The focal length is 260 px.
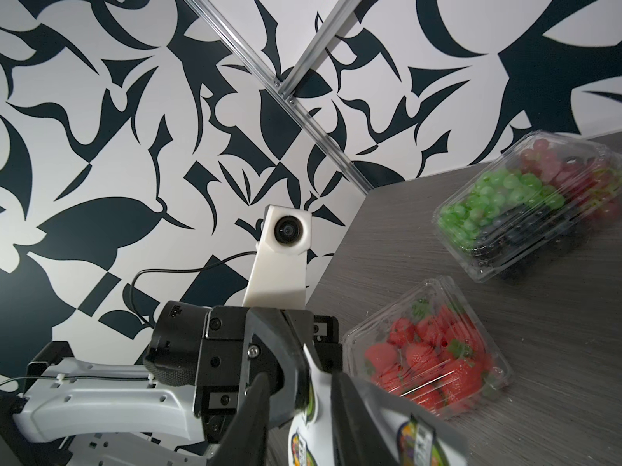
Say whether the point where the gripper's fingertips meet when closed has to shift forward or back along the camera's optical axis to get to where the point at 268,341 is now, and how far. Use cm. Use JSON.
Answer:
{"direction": "forward", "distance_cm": 4.6}

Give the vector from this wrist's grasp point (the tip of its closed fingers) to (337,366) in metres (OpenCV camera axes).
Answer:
(0.020, 0.035, 0.087)

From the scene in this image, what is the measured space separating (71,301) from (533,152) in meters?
0.895

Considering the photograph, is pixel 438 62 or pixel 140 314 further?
pixel 140 314

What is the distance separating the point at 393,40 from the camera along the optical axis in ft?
1.664

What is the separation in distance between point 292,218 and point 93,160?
63.5cm

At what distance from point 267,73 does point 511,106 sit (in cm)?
59.6

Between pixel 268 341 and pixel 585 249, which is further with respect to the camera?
pixel 585 249

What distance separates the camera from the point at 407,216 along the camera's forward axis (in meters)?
0.652

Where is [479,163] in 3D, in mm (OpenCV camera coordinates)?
(368, -141, 577)

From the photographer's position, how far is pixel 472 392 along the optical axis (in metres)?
0.290

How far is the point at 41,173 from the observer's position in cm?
53.9

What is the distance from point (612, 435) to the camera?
0.238 m

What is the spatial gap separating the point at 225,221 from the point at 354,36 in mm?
509

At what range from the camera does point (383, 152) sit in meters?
0.756

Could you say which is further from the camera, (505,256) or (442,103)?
(442,103)

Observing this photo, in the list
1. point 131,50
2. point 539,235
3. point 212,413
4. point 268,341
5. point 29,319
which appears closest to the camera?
point 268,341

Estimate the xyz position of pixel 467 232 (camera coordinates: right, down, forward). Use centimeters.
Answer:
(23.5, 0.0, 39.6)

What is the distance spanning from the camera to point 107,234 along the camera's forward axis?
1.941 ft

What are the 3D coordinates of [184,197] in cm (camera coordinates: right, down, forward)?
(-32.9, -8.4, 66.8)

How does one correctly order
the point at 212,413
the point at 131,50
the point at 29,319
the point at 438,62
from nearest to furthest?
the point at 212,413 < the point at 438,62 < the point at 29,319 < the point at 131,50

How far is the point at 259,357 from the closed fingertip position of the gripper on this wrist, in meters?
0.070

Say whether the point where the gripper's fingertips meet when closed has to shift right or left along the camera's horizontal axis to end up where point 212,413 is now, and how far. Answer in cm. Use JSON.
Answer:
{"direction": "left", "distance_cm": 6.3}

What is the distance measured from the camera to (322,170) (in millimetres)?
863

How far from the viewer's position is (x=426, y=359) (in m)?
0.338

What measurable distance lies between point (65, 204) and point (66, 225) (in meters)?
0.043

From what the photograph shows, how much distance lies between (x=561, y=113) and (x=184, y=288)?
84.3 cm
